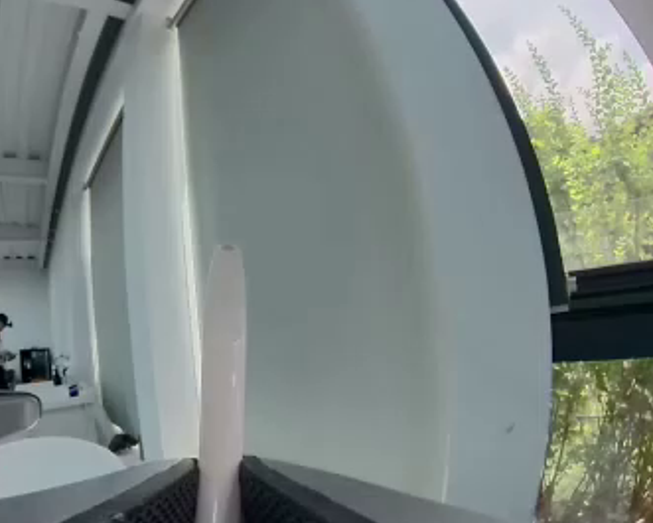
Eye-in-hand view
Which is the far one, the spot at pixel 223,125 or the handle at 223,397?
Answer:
the spot at pixel 223,125
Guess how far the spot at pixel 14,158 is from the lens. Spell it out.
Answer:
one hundred eighty-four centimetres
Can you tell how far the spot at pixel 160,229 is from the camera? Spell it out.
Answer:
ninety-three centimetres
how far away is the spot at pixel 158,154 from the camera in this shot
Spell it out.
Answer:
ninety-eight centimetres
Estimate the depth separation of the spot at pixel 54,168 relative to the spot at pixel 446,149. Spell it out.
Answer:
one hundred fifty-one centimetres
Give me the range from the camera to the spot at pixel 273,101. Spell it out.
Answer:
seventy-seven centimetres
